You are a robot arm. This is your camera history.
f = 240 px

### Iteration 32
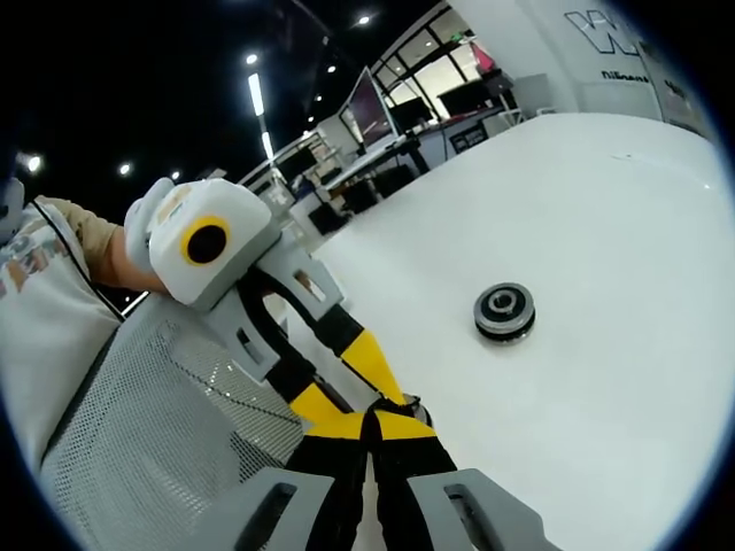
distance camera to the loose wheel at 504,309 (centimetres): 14
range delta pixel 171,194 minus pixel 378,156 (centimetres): -47
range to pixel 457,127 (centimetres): 150
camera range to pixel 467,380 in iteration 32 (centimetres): 14

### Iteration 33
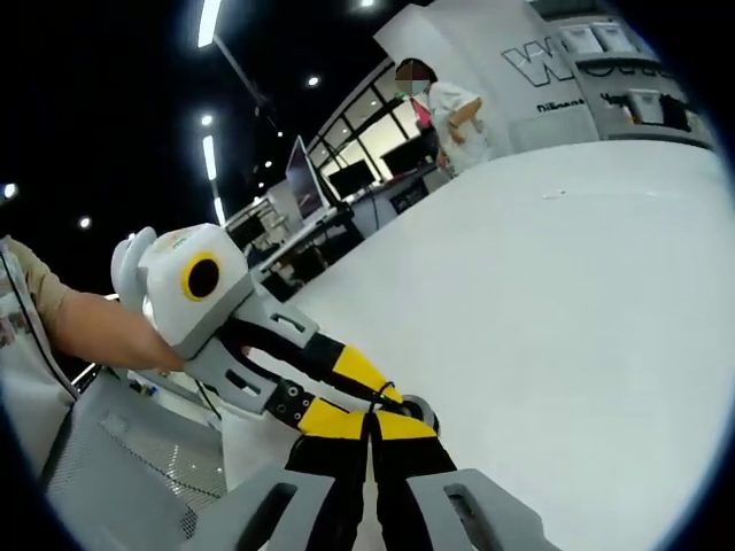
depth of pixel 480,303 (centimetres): 21
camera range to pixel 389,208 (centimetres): 187
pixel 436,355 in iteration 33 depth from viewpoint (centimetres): 19

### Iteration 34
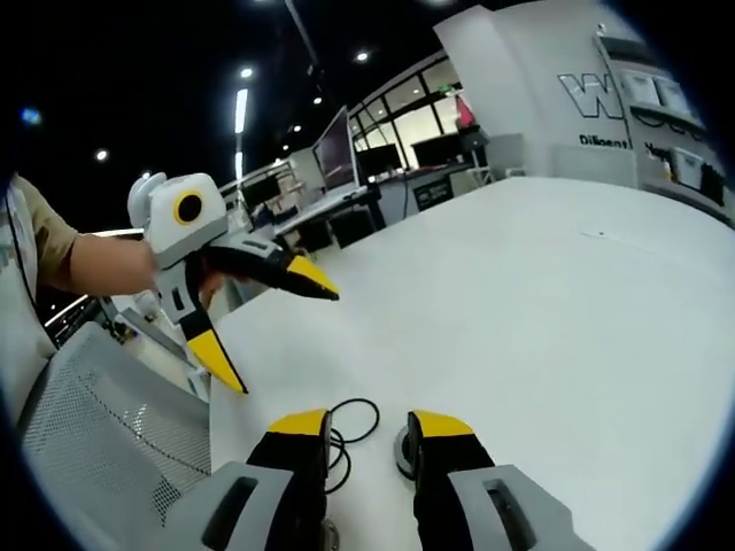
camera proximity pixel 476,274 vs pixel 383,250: pixel 476,274

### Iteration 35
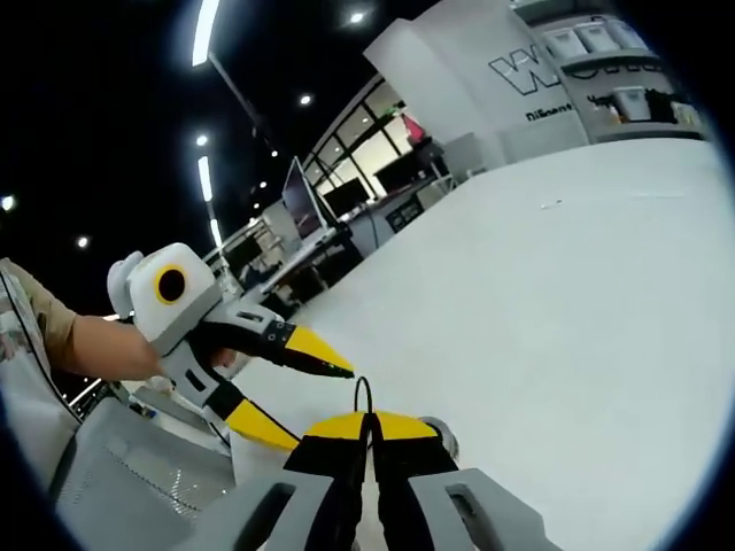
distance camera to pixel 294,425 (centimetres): 22
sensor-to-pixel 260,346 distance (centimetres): 16
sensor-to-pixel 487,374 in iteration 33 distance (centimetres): 15
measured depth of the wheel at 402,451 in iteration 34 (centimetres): 12
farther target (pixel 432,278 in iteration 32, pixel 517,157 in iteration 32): pixel 517,157 in iteration 32
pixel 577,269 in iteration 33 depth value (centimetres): 16
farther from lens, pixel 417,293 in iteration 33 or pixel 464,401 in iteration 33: pixel 417,293 in iteration 33
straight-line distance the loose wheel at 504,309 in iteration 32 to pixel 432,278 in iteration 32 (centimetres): 11
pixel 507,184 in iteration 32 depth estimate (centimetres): 31
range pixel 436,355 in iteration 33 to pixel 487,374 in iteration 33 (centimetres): 5
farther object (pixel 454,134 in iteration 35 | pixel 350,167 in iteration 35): pixel 350,167 in iteration 35
